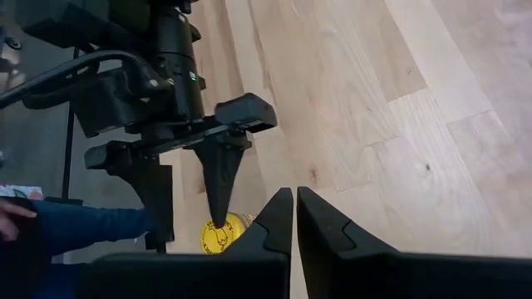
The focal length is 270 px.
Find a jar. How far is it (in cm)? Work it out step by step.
Pixel: (218, 235)
Endpoints: (201, 248), (240, 214)
Size in the image = √((240 - 201)² + (248 - 214)²) = 52 px
Actual size ≈ 5.2 cm
Distance from the camera = focal length × actual size / size in the image = 270 × 5.2 / 52 = 27.0 cm
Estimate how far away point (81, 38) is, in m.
0.191
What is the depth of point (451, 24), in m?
0.327
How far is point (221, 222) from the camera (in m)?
0.227
